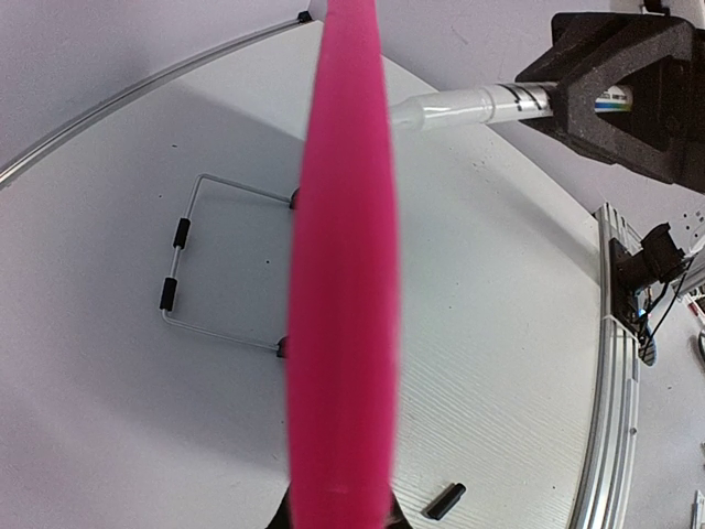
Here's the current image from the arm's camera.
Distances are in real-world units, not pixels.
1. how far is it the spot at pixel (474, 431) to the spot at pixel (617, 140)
30.6 cm
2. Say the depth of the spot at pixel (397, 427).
30.0 cm
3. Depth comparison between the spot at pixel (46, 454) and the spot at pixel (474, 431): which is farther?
the spot at pixel (474, 431)
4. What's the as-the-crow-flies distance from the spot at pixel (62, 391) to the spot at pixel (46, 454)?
5.2 cm
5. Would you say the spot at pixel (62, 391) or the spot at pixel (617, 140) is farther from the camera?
the spot at pixel (62, 391)
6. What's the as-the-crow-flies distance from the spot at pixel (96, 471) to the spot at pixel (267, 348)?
17.2 cm
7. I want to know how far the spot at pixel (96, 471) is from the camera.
20.0 cm
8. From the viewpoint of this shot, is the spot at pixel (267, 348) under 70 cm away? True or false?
true
